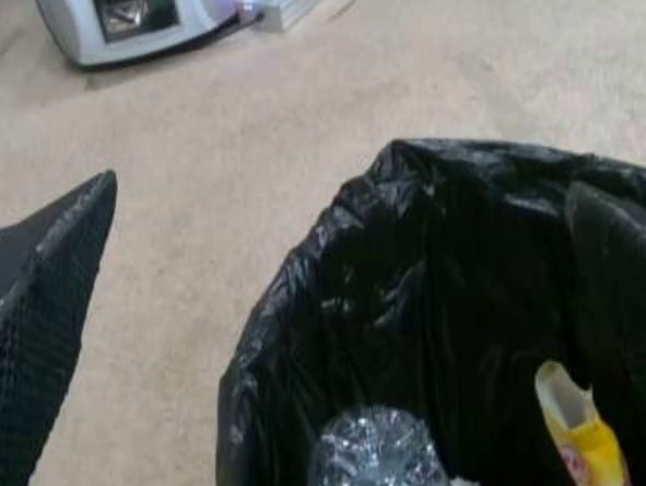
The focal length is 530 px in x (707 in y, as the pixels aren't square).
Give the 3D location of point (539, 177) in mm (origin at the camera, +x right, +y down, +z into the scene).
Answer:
(115, -27, 292)

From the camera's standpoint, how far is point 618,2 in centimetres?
97.8

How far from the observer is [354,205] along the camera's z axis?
29.1cm

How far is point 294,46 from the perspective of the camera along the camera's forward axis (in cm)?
106.4

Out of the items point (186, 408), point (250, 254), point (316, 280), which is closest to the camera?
point (316, 280)

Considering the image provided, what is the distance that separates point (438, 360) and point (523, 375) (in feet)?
0.165

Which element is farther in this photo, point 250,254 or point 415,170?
point 250,254

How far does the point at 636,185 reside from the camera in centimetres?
27.5

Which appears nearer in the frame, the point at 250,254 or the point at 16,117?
the point at 250,254

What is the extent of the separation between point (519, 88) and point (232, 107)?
485 millimetres

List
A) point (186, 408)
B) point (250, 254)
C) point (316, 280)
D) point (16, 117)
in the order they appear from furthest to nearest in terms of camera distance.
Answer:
1. point (16, 117)
2. point (250, 254)
3. point (186, 408)
4. point (316, 280)

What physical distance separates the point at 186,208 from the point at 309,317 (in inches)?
21.65

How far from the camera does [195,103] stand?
976 mm

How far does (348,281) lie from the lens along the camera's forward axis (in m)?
0.291

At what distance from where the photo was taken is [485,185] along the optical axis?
0.295m

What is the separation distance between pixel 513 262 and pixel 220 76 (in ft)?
2.720

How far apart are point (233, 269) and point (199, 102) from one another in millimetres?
391

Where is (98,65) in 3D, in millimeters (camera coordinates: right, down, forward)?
(-516, -306, 1160)

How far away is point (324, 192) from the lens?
760mm

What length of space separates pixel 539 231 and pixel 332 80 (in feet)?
2.300

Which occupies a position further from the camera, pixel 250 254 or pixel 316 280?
pixel 250 254

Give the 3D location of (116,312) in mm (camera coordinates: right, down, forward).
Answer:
(-267, 67, 665)

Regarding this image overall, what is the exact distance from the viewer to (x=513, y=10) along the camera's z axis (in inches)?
40.18
